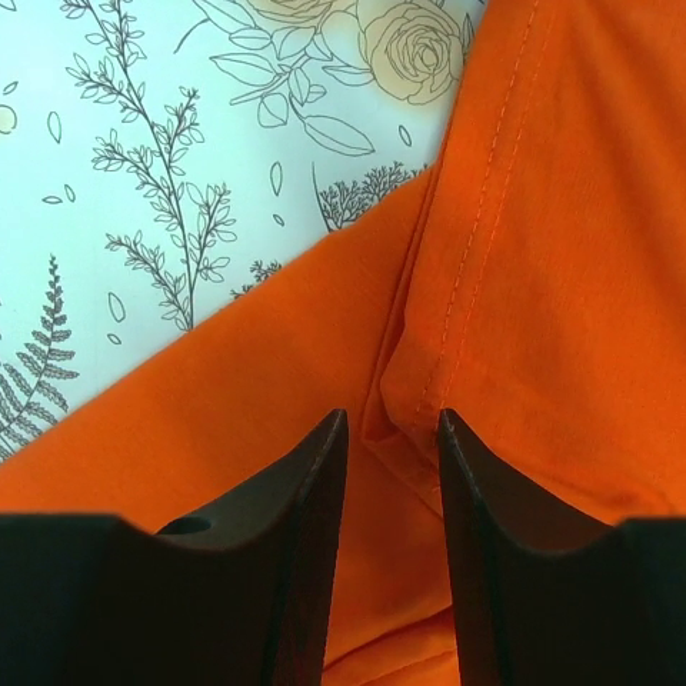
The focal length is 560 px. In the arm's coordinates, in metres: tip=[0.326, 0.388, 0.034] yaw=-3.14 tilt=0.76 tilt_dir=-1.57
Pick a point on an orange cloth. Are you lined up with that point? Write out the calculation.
Orange cloth: pixel (613, 275)
Where the gripper would land if lowered vertically: (391, 415)
Error right in the picture ≈ 0.061 m
Error up in the picture ≈ 0.040 m
Picture right, in the arm's axes = (cos(yaw), sin(yaw)) = (cos(-3.14), sin(-3.14)) = (-1.000, -0.002)
Picture up, in the arm's axes = (-sin(yaw), cos(yaw)) = (0.002, -1.000)
Move = error right · picture right + error up · picture up = 0.061 · (-1.000, -0.002) + 0.040 · (0.002, -1.000) = (-0.061, -0.040) m
Goal = tip + move = (0.326, 0.388) + (-0.061, -0.040) = (0.265, 0.348) m
Length of the move = √((-0.061)² + (-0.040)²) = 0.073 m
Lined up (within 0.02 m)? 0.073 ≥ 0.02, so no
